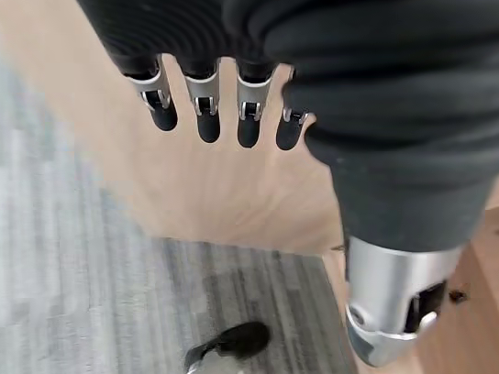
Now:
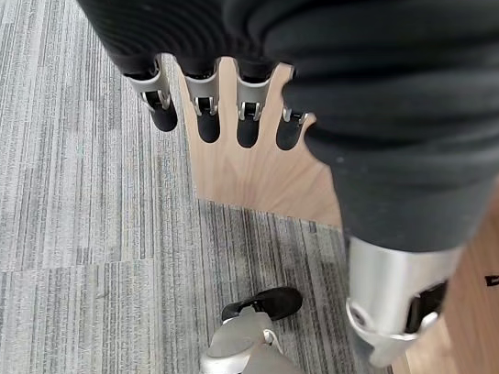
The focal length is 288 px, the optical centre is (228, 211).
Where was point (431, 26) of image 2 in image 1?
on the gripper
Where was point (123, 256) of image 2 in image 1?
[67, 307]
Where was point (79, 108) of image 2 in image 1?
[3, 139]
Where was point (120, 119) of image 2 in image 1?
[54, 149]
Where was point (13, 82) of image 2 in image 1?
out of view
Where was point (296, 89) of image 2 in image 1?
on the gripper
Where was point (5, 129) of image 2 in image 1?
out of view
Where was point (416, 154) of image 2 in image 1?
on the gripper
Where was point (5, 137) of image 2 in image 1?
out of view
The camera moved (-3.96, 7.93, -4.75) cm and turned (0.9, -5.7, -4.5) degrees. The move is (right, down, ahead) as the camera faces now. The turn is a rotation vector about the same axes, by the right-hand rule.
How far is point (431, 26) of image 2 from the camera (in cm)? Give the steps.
Same point in image 1: it moves with the camera, so can't triangulate
Estimated depth ≈ 4.2 cm
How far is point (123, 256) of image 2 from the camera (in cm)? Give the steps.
Same point in image 1: (67, 307)
Lens distortion: small
Without the rotation = (67, 307) rotated by (-0.9, 5.7, 4.5) degrees = (95, 296)
Shift in y = 296 - 256 = 40 px
Pixels from centre = 296 - 211 = 85 px
Depth = (focal length × move down - pixels from centre × move ahead) / shift = (288 × 7.93 - 85 × (-4.75)) / 40 = (2283.84 - (-403.75)) / 40 = 2687.59 / 40 = 67.2 cm
